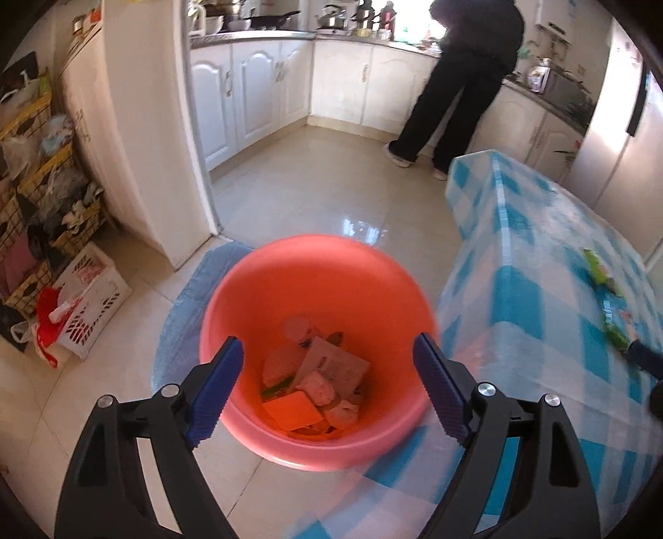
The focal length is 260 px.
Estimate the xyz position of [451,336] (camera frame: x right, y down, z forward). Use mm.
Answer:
(116, 61, 213)

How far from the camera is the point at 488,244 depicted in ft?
0.721

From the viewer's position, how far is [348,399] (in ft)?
1.103

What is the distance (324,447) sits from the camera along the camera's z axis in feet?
0.482

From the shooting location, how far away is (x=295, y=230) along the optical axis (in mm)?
1041

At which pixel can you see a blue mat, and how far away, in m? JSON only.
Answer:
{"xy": [186, 302], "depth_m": 0.243}

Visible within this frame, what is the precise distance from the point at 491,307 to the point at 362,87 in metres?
1.829

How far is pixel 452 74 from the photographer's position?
0.954 metres

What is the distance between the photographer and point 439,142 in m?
1.392

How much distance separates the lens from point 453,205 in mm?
546

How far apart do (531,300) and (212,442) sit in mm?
738

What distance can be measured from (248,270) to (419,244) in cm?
96.3

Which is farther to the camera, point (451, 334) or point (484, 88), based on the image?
point (484, 88)

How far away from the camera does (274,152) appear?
1.464 meters

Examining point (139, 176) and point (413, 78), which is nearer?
point (139, 176)

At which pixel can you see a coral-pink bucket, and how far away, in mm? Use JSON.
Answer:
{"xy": [315, 290], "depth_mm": 317}

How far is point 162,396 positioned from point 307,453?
120mm

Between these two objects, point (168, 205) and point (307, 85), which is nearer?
point (168, 205)

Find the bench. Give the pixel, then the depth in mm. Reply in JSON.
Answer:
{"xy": [538, 290], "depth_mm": 153}

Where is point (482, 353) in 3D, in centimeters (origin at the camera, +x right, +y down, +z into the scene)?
(9.7, 5.2, 13.3)
